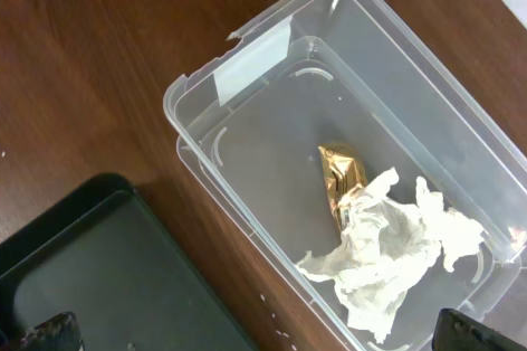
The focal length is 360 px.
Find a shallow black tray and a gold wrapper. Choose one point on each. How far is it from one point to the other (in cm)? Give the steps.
Shallow black tray: at (95, 263), depth ≈ 33.6 cm
Gold wrapper: at (343, 168), depth ≈ 33.1 cm
Difference in the image plane ≈ 24.5 cm
Depth difference = 33.6 - 33.1 = 0.5 cm
Total distance = sqrt(difference in the image plane^2 + depth difference^2) = sqrt(24.5^2 + 0.5^2) = 24.5 cm
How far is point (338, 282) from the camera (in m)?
0.288
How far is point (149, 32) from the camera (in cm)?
37.0
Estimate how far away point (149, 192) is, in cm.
34.9
